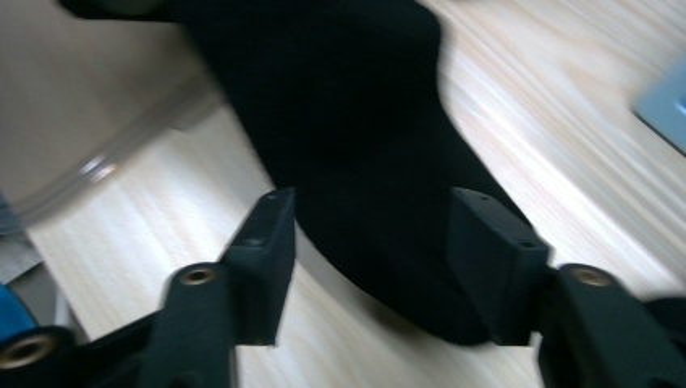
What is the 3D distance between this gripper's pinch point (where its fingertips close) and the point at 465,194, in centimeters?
3.1

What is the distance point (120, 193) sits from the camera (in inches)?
6.18

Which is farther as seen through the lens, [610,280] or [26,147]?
[26,147]

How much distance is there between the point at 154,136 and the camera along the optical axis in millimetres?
163

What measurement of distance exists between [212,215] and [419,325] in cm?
9.8

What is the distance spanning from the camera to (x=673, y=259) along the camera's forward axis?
0.145 meters

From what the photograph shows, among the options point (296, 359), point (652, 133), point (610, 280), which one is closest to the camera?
point (610, 280)

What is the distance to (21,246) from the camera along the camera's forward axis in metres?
0.169

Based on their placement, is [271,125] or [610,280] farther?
[271,125]

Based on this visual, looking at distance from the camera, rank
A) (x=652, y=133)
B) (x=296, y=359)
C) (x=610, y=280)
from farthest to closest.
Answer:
(x=652, y=133) > (x=296, y=359) > (x=610, y=280)

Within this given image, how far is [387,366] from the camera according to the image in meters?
0.137

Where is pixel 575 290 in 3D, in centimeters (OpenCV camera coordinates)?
(4.0, 1.7, 6.1)

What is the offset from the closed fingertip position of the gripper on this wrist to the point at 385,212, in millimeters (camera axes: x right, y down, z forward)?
(10, 2, 38)

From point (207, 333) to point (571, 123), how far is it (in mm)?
175

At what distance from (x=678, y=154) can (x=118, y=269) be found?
250mm

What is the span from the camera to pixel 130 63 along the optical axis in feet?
0.571

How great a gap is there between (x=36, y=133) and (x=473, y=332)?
214 millimetres

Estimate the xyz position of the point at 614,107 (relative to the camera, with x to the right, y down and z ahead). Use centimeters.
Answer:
(12.7, -4.0, 16.3)

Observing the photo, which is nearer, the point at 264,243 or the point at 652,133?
the point at 264,243

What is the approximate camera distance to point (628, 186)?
0.503ft

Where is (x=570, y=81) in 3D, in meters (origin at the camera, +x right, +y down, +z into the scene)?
(0.109, -0.054, 0.167)

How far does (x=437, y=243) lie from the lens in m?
0.140

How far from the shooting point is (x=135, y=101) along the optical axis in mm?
168

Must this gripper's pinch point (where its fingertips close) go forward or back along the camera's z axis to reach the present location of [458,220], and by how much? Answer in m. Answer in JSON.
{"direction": "back", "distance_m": 0.020}

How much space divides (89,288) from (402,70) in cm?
16.6

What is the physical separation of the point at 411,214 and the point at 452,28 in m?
0.101

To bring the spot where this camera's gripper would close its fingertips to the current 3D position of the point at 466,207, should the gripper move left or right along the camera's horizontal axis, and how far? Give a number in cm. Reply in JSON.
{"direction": "right", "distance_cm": 2.2}
